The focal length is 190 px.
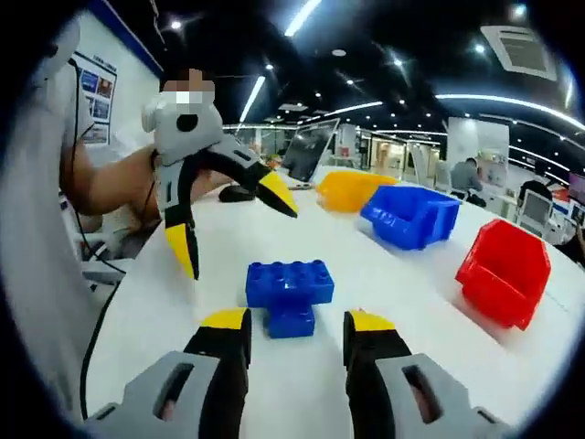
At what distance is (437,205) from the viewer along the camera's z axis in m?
0.227

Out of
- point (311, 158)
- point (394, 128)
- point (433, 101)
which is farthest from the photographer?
point (394, 128)

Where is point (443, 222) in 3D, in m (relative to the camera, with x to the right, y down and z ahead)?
(0.255, 0.003, 0.264)

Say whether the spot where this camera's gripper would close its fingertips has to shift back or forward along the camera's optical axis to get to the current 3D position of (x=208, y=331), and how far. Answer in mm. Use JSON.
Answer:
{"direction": "back", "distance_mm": 54}

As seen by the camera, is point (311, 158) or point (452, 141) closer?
point (311, 158)

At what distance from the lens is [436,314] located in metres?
0.136

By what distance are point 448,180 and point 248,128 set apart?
5174mm

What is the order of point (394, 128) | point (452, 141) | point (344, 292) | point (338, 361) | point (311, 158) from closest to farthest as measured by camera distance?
point (338, 361), point (344, 292), point (311, 158), point (452, 141), point (394, 128)

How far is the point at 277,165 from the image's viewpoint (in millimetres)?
1052

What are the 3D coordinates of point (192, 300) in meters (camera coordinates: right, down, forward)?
(-0.099, 0.075, 0.152)

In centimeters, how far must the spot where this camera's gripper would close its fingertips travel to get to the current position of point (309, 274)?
2.1

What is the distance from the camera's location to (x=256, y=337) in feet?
0.409

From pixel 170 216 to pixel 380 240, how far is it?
0.288 m

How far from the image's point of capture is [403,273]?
0.671 ft

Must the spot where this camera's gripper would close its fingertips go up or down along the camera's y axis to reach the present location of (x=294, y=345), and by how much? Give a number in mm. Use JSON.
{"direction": "down", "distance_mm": 36}

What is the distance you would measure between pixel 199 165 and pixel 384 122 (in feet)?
20.266

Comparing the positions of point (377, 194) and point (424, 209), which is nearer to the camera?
point (424, 209)

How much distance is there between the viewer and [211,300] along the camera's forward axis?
0.514 ft

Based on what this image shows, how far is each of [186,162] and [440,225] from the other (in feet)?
1.242

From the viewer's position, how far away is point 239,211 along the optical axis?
395 mm

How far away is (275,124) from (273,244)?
5.769 meters

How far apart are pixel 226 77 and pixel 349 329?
184.86 inches

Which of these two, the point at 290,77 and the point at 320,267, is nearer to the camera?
the point at 320,267

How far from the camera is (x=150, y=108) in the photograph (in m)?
0.129

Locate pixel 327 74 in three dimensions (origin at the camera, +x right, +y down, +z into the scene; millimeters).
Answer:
(629, -2990, 3076)

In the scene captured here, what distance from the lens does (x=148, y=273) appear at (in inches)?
6.88

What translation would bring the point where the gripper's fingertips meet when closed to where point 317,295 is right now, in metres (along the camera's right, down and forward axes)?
(0.004, 0.000, 0.007)
